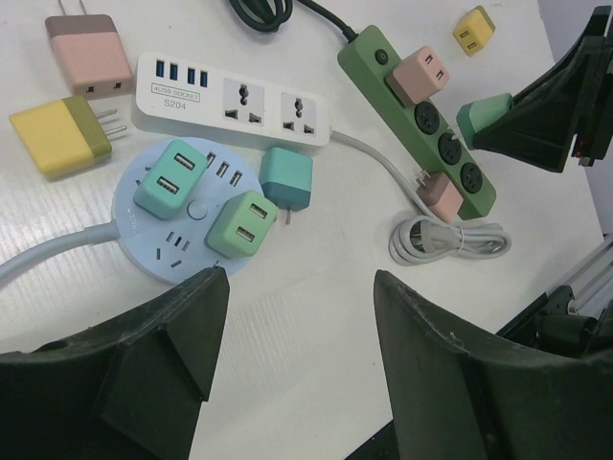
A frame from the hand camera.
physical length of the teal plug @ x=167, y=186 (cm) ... 4.8
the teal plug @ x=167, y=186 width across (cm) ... 2.5
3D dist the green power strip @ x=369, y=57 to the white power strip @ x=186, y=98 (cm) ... 19.2
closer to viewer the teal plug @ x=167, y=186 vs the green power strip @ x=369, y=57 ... teal plug
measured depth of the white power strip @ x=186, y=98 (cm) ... 27.0
